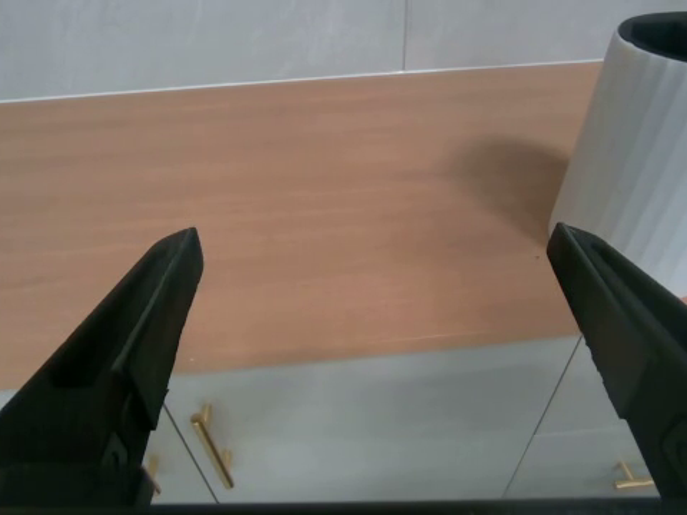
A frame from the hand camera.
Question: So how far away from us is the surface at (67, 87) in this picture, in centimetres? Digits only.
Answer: 78

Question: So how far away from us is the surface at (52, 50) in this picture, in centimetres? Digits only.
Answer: 74

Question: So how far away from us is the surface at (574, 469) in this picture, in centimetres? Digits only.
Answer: 70

